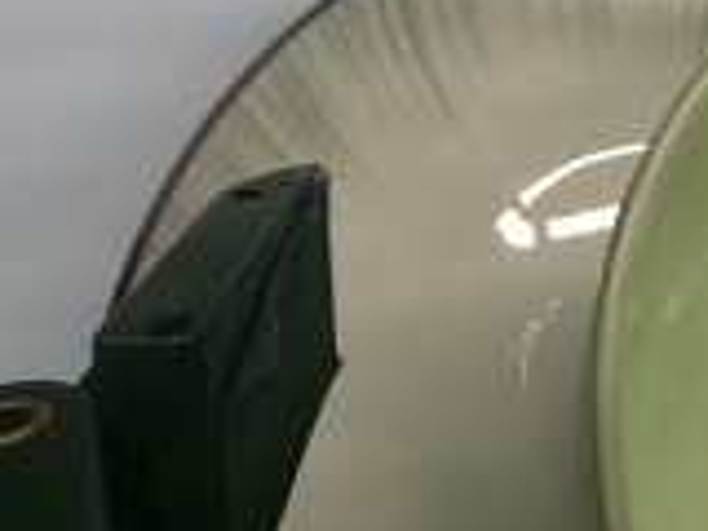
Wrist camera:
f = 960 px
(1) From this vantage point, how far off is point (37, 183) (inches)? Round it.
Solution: Around 7 in
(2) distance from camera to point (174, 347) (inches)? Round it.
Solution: Around 3 in
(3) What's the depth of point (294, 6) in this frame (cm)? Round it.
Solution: Around 18 cm
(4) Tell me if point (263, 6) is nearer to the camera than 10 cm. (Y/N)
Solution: N
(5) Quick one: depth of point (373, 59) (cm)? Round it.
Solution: Around 15 cm
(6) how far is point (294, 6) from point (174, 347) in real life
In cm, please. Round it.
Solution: Around 12 cm
